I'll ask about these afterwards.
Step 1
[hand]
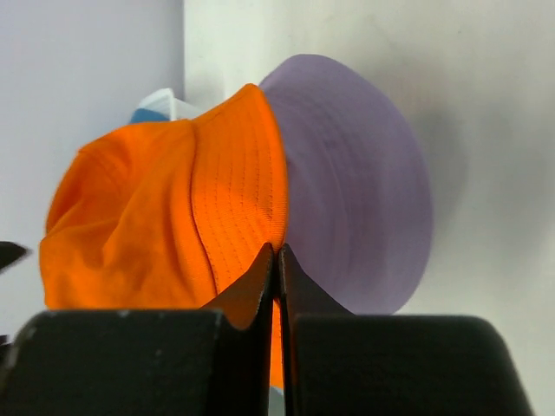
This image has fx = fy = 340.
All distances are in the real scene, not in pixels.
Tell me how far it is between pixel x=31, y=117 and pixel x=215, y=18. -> ~42.9 cm
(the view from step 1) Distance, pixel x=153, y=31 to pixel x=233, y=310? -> ~91.7 cm
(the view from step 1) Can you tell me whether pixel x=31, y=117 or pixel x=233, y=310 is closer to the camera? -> pixel x=233, y=310
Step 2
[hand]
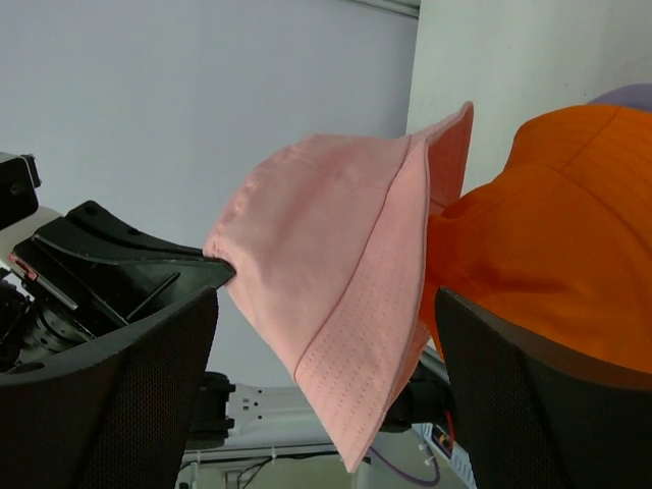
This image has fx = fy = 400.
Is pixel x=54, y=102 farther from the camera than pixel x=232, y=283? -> yes
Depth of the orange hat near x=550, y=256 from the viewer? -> ~19.8 cm
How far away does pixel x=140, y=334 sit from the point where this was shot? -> ~9.6 cm
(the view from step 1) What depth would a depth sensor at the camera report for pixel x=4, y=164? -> ~67.3 cm
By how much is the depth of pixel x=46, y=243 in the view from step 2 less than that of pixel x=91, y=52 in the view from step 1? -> 48.7 cm
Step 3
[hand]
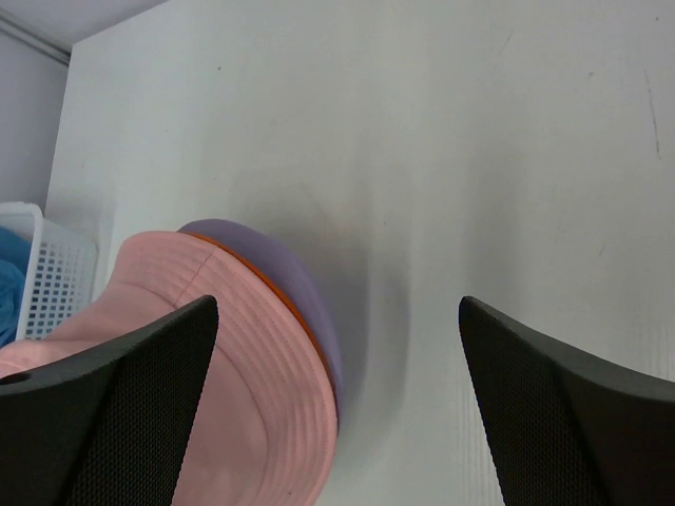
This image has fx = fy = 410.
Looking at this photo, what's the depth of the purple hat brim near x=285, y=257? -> ~30.1 cm
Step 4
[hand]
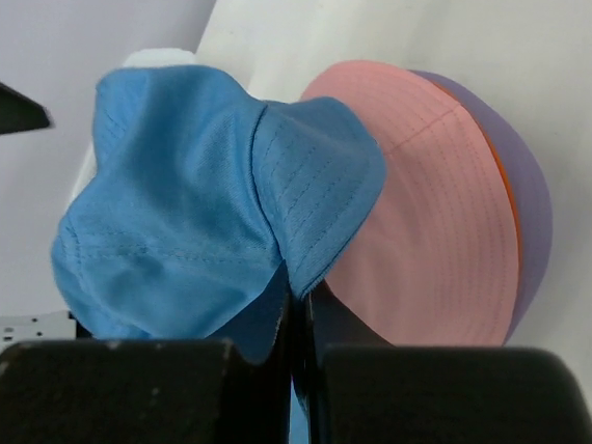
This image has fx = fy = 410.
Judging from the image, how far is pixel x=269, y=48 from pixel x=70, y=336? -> ~49.4 cm
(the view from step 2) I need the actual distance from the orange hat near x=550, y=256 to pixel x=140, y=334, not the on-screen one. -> ~18.8 cm
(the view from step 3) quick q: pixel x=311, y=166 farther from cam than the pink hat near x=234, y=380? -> yes
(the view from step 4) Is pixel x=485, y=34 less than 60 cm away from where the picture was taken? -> yes
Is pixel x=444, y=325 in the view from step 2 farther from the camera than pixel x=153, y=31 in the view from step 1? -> no
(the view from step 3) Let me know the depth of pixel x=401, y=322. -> ~38.9 cm
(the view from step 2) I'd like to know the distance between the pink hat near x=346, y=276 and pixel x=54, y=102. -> ~77.7 cm
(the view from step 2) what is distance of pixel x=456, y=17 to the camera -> ~70.8 cm
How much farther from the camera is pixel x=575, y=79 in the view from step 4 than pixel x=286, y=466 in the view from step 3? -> 6.3 cm
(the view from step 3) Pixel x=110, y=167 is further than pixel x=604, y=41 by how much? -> ~31.5 cm
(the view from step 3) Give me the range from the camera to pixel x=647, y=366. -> ~29.6 cm
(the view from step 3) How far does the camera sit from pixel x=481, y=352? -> ~12.8 cm
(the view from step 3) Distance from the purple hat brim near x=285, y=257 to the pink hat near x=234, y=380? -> ~9.4 cm
